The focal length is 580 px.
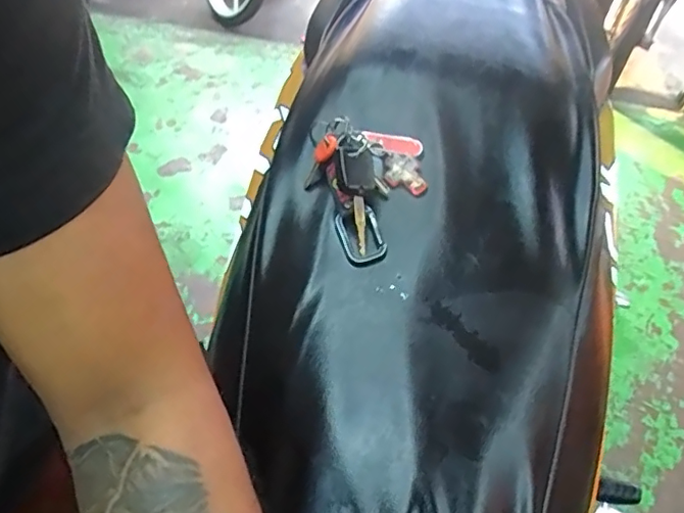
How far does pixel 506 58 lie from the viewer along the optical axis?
21.88 inches

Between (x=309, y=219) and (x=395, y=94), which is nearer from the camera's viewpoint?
(x=309, y=219)

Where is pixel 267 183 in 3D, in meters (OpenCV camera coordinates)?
(-0.068, -0.067, 0.531)

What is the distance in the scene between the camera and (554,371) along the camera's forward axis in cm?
42.3

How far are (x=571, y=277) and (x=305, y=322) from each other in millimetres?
214

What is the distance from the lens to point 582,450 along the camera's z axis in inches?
17.73

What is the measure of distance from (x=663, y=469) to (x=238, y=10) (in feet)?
7.316

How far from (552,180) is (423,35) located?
8.01 inches

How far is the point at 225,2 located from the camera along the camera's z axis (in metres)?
2.446

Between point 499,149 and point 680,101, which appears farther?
point 680,101

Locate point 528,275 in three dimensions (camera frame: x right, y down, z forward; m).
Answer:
(0.145, 0.015, 0.449)

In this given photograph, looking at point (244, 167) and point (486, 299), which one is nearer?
point (486, 299)

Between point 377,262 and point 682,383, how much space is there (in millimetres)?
1299

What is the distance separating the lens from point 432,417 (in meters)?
0.383

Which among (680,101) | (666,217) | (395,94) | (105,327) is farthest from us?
(680,101)

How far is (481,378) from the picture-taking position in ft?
1.311

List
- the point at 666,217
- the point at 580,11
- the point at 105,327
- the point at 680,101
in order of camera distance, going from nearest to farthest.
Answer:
the point at 105,327 < the point at 580,11 < the point at 666,217 < the point at 680,101

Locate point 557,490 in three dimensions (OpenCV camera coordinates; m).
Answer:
(0.166, 0.179, 0.443)

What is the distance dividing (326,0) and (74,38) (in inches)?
19.25

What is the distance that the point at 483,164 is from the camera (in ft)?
1.621

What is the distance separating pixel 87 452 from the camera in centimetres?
29.7

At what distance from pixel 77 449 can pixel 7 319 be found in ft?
0.297

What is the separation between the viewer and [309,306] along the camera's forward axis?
1.434 feet
